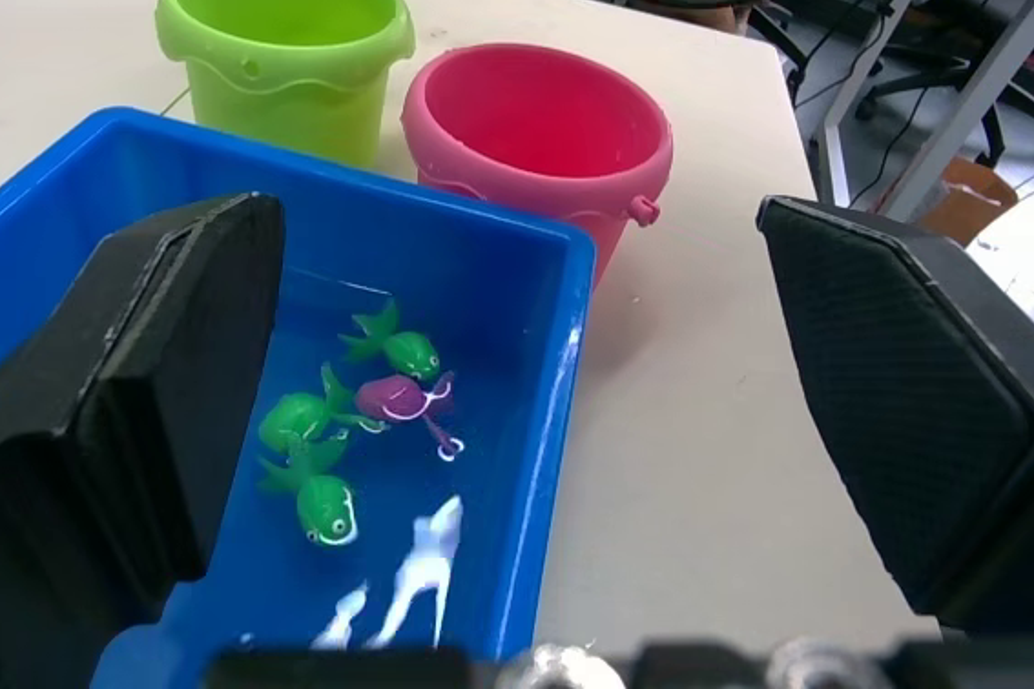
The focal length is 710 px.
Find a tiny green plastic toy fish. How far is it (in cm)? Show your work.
Position in the image: (327, 516)
Edge pixels: (301, 440), (312, 542)
Span in the image = √((312 − 301)² + (542 − 440)²) = 103 px
Physical span ≈ 3.2 cm
Distance from the camera = focal length × physical span / span in the image = 710 × 3.2 / 103 = 22.1 cm
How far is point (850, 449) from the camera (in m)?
0.079
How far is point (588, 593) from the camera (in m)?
0.234
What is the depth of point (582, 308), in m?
0.229
